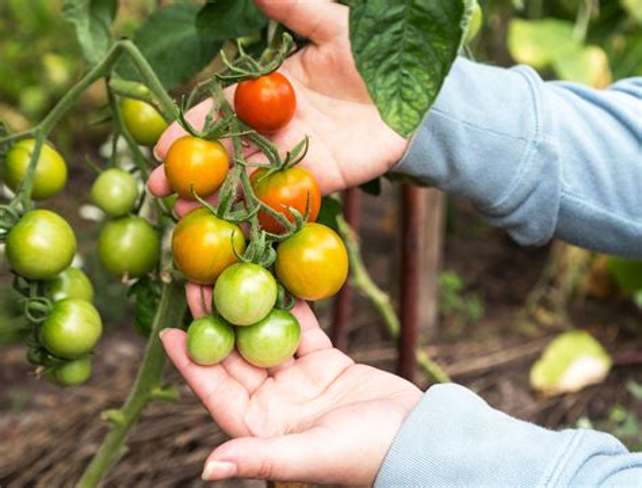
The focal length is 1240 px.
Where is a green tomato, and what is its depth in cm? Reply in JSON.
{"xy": [41, 246], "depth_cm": 72.0}
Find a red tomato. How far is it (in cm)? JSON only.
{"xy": [286, 195], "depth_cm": 69.2}
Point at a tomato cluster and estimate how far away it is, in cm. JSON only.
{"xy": [270, 240], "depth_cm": 69.4}
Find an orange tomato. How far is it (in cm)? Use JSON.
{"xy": [312, 262], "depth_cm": 68.2}
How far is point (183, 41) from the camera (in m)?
0.834
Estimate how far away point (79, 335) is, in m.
0.737
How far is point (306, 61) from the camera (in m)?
0.787
